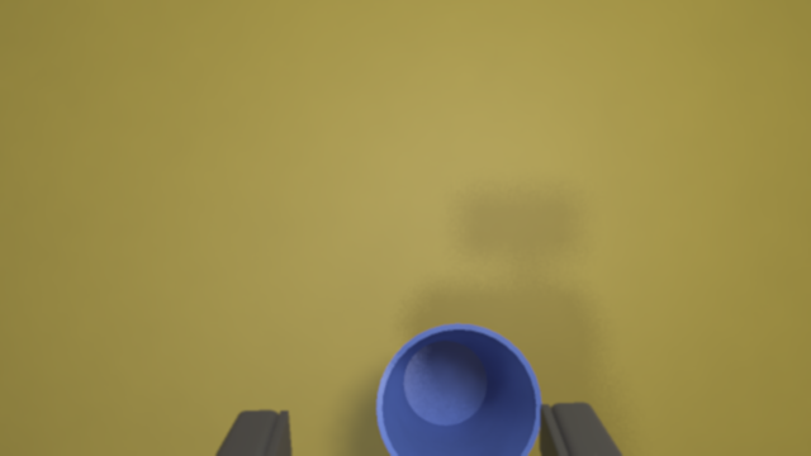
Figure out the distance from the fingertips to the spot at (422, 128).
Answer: 398 mm
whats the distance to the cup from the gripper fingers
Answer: 374 mm
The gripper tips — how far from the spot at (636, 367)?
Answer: 410 mm
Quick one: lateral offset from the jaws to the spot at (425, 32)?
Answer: right: 13 mm
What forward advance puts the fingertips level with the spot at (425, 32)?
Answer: 424 mm
